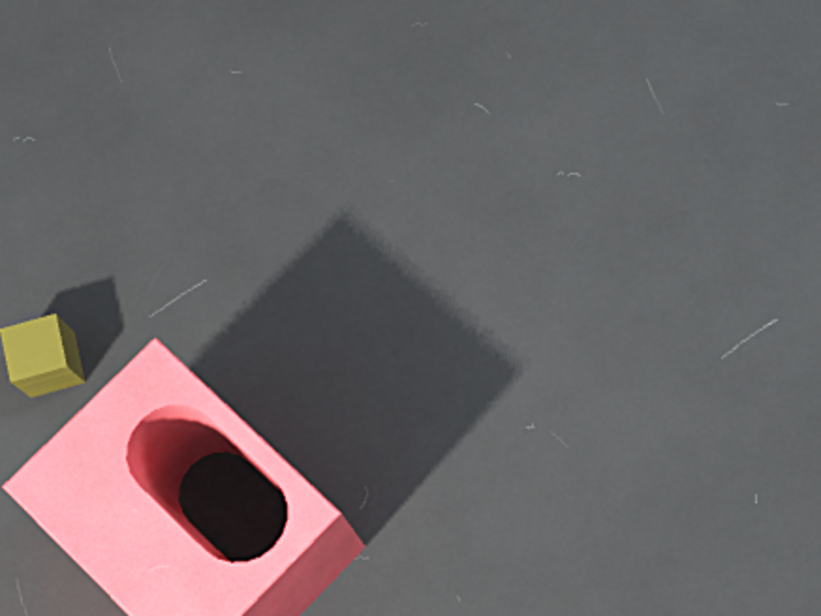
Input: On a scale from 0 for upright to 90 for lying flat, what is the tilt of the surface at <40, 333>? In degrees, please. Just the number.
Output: 90
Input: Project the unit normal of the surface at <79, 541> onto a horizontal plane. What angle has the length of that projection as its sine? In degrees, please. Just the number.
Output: 0
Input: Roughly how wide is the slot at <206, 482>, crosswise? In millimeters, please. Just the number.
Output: 29
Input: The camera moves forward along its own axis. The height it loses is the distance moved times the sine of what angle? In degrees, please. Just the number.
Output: 70
